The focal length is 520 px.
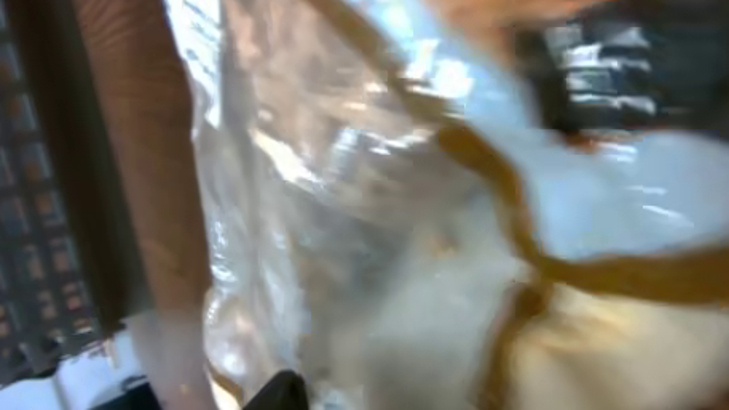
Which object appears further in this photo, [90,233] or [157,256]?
[90,233]

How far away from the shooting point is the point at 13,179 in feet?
1.304

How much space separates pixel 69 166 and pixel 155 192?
0.156 m

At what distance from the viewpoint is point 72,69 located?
1.387ft

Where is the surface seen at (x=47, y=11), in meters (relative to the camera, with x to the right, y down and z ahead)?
(-0.241, -0.148, 0.416)

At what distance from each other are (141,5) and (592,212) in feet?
0.779

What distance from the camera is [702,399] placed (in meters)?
0.061

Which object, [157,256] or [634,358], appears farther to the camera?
[157,256]

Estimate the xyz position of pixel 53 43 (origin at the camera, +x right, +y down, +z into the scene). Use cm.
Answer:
(-23.8, -12.4, 41.8)

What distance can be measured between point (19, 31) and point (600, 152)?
0.460 metres

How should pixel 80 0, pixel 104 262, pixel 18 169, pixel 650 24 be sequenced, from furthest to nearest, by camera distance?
pixel 104 262 > pixel 18 169 > pixel 80 0 > pixel 650 24

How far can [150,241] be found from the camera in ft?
1.161

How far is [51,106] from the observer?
0.415 metres

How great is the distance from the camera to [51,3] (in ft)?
1.372

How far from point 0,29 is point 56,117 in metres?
0.068

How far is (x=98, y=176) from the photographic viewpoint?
43.4 cm

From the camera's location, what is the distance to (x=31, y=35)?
1.339 ft
